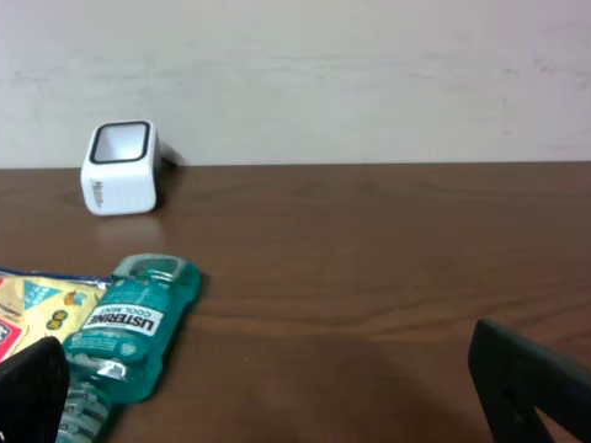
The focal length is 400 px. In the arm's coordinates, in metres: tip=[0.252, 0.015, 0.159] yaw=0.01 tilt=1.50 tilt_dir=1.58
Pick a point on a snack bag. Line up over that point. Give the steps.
Snack bag: pixel (8, 311)
Going straight down, the gripper lands: below the picture
Gap right in the picture ~ -0.195 m
Gap up in the picture ~ 0.162 m
Picture right, in the arm's axes = (cos(yaw), sin(yaw)) = (cos(0.01), sin(0.01)) = (1.000, 0.010)
Picture up, in the arm's axes = (-sin(yaw), cos(yaw)) = (-0.010, 1.000)
Move = gap right * picture right + gap up * picture up = -0.195 * (1.000, 0.010) + 0.162 * (-0.010, 1.000) = (-0.197, 0.160) m
Target = tip + move = (0.252, 0.015) + (-0.197, 0.160) = (0.055, 0.175) m
Distance to move = sqrt((-0.197)**2 + 0.160**2) = 0.254 m
Lined up before the move (within 0.02 m)? 0.254 >= 0.02, so no
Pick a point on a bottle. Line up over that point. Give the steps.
Bottle: pixel (117, 348)
Going straight down, the gripper lands: below the picture
Gap right in the picture ~ -0.099 m
Gap up in the picture ~ 0.123 m
Picture right, in the arm's axes = (cos(yaw), sin(yaw)) = (cos(0.01), sin(0.01)) = (1.000, 0.010)
Picture up, in the arm's axes = (-sin(yaw), cos(yaw)) = (-0.010, 1.000)
Move = gap right * picture right + gap up * picture up = -0.099 * (1.000, 0.010) + 0.123 * (-0.010, 1.000) = (-0.100, 0.122) m
Target = tip + move = (0.252, 0.015) + (-0.100, 0.122) = (0.152, 0.137) m
Distance to move = sqrt((-0.100)**2 + 0.122**2) = 0.158 m
Lined up before the move (within 0.02 m)? 0.158 >= 0.02, so no
